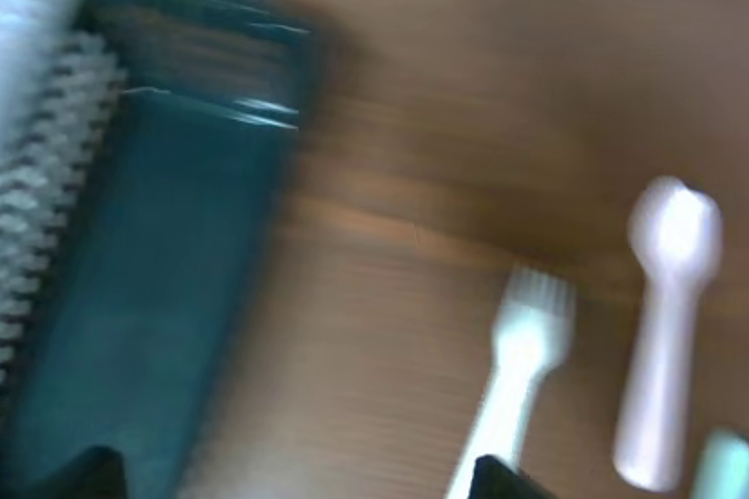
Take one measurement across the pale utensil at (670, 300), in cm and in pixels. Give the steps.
Actual span ≈ 16.9 cm
Opposite edges: (657, 491), (679, 181)
Span in the image = √((679 − 657)² + (491 − 181)²) = 311 px
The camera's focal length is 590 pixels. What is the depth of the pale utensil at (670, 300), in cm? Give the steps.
Distance = focal length × actual span ÷ span in the image = 590 × 16.9 ÷ 311 = 32.1 cm
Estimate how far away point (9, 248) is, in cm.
28.6
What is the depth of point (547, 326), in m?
0.318
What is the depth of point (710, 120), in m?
0.334
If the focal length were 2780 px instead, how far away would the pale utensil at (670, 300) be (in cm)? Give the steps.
Distance = focal length × actual span ÷ span in the image = 2780 × 16.9 ÷ 311 = 151.1 cm
